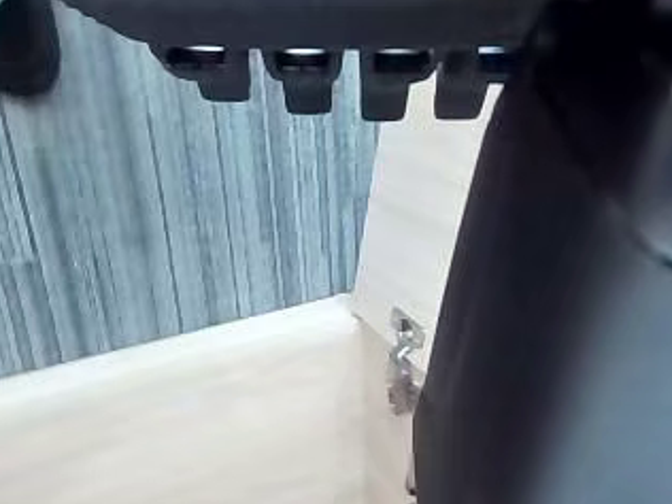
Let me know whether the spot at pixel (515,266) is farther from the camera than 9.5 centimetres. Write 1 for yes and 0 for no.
0
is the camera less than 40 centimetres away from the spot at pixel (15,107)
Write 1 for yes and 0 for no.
0
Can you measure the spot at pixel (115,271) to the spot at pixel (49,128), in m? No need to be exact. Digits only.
0.15
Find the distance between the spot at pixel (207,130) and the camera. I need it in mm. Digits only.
618
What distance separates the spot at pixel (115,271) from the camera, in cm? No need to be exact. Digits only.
63
